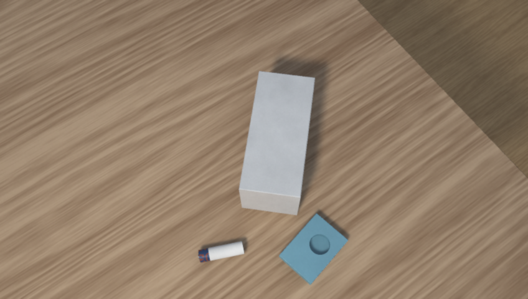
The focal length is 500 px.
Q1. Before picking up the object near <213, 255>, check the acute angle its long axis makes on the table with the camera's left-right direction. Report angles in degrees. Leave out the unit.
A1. 11

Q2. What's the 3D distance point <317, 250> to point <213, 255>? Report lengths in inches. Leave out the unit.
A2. 5

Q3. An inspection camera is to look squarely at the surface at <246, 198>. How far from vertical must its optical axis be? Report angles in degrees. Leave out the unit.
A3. 90

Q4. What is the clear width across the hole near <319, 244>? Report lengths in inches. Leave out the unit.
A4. 1

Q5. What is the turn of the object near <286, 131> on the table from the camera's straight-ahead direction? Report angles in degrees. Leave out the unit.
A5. 9

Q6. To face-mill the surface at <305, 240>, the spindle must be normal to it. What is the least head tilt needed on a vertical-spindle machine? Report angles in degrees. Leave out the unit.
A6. 0

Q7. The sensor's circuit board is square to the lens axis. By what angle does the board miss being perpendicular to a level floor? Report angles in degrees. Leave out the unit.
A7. 68

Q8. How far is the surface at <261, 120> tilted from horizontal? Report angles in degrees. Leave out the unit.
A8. 0

